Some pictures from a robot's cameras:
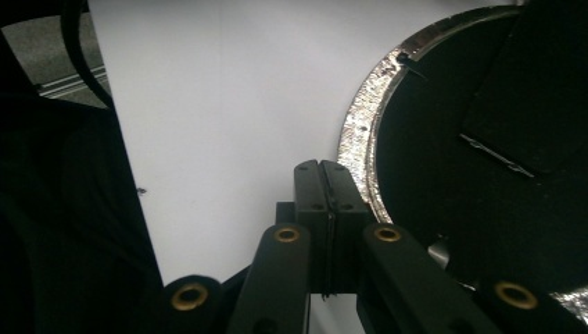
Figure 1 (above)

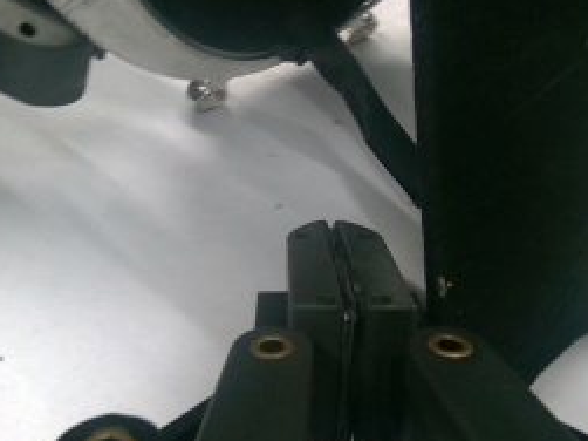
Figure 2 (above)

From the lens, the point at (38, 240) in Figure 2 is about 134 mm away.
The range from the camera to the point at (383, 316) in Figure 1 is 63 mm.
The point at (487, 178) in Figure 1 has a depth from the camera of 118 mm.
